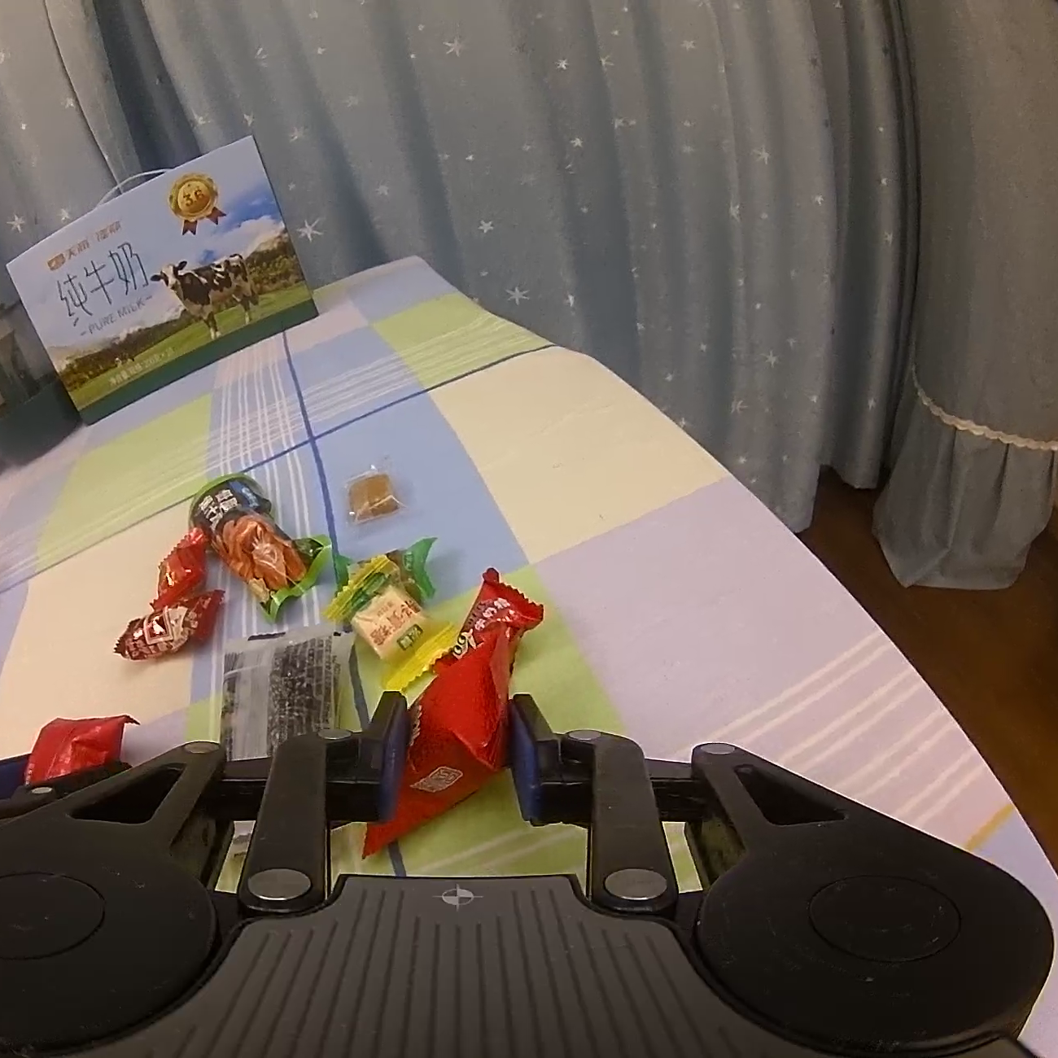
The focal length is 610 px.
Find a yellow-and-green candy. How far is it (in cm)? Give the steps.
Position in the image: (390, 622)
Edge pixels: (373, 556), (407, 687)
Size in the image = sqrt((407 - 373)^2 + (687 - 556)^2) = 135 px
True size: about 5.1 cm
Distance = focal length * true size / size in the image = 610 * 5.1 / 135 = 23.0 cm
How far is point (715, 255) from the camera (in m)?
0.872
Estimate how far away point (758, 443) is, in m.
1.086
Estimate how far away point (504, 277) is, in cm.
79.6
